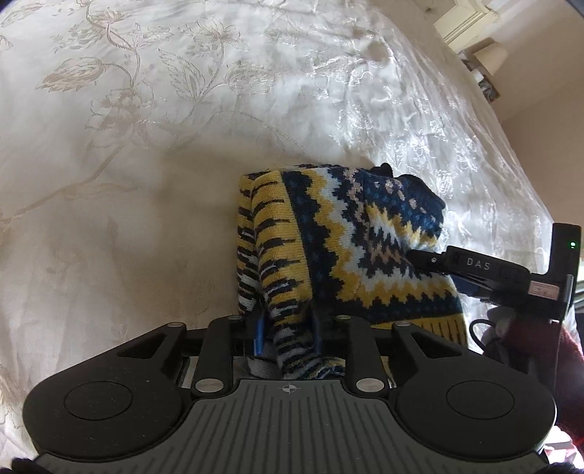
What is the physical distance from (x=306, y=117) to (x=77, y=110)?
0.189 m

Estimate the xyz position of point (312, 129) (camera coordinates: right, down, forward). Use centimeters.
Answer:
(2.1, -10.1, 22.4)

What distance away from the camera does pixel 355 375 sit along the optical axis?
0.211 ft

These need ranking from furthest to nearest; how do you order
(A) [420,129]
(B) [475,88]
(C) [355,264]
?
1. (B) [475,88]
2. (A) [420,129]
3. (C) [355,264]

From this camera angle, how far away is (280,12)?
0.267 metres

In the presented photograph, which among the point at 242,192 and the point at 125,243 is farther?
the point at 242,192

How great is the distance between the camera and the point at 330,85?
261 mm

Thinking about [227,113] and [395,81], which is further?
[395,81]

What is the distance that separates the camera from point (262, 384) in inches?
2.46

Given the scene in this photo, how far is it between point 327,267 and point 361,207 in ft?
0.185

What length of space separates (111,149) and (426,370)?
0.612 ft

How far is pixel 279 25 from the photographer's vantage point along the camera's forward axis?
0.840 ft

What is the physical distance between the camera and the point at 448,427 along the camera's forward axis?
4.1 cm

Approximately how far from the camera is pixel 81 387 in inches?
1.89

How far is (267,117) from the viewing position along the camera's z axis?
20.1cm

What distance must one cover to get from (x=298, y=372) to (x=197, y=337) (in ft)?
0.189

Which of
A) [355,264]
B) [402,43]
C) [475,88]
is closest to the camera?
[355,264]

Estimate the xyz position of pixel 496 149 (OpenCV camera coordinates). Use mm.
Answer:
(674, -309, 652)

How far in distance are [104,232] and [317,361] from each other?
130mm

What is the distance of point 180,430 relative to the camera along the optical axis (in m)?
0.044

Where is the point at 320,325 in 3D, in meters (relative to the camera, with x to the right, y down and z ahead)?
(0.013, 0.034, 0.110)

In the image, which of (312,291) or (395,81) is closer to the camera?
(312,291)

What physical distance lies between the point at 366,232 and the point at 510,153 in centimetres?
109.9
